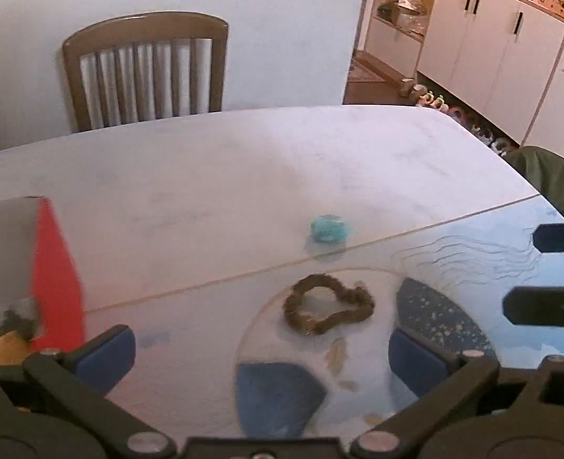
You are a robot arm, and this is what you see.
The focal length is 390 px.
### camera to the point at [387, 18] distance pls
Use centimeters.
254.6 centimeters from the camera.

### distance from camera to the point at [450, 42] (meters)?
Roughly 2.104 meters from the viewpoint.

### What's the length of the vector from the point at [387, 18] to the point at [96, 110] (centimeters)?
Roughly 237.0 centimeters.

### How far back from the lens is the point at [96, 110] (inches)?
It's roughly 39.0 inches from the lens.

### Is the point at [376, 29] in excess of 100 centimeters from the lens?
Yes

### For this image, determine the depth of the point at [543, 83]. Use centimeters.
About 161.5 centimeters.

